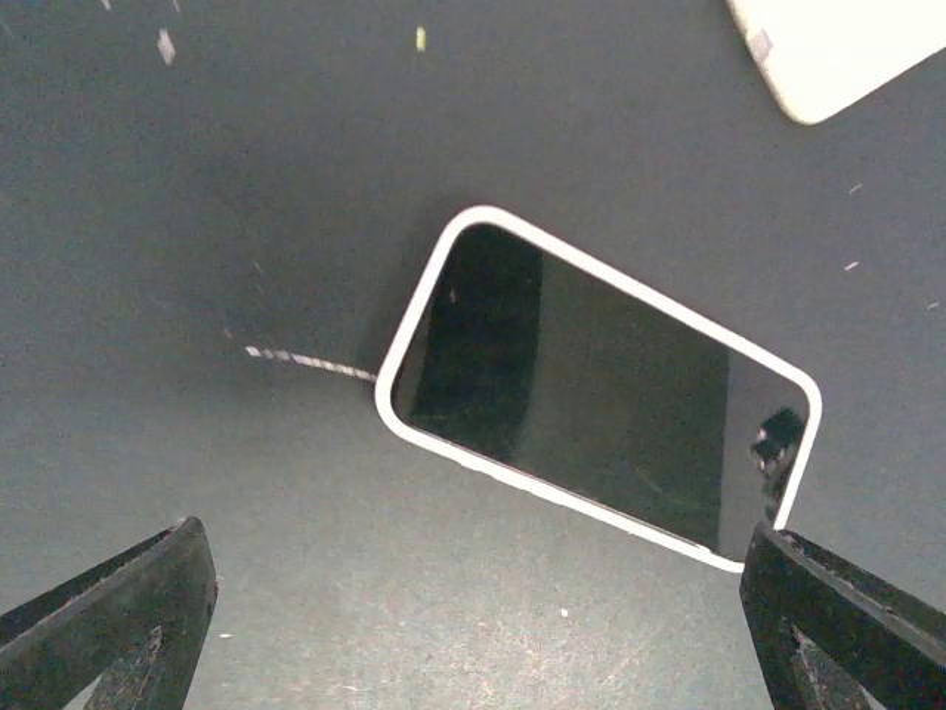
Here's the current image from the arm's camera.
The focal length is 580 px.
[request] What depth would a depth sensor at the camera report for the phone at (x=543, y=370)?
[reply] 185 mm.
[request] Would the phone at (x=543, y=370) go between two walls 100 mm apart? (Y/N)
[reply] Y.
